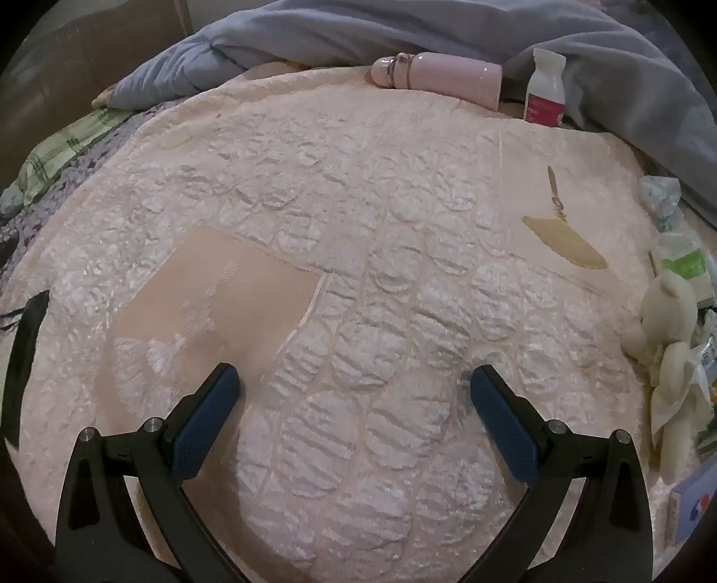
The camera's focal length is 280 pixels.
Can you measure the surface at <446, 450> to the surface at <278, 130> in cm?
The actual distance between the surface at <446, 450> and the surface at <278, 130> is close to 24.3 centimetres.
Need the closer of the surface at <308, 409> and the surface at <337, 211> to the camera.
In the comparison between the surface at <308, 409> and the surface at <337, 211>, the closer to the camera is the surface at <308, 409>.
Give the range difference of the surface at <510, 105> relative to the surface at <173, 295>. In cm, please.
The additional distance from the camera to the surface at <510, 105>, beyond the surface at <173, 295>, is 12.3 centimetres.
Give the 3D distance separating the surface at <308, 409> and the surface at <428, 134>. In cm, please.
The estimated distance from the surface at <428, 134> to the surface at <308, 409> is 20.7 centimetres.
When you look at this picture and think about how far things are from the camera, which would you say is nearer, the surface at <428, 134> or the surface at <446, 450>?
Between the surface at <428, 134> and the surface at <446, 450>, the one more in the foreground is the surface at <446, 450>.
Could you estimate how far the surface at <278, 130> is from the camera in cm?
Looking through the camera, the surface at <278, 130> is about 19.7 centimetres away.
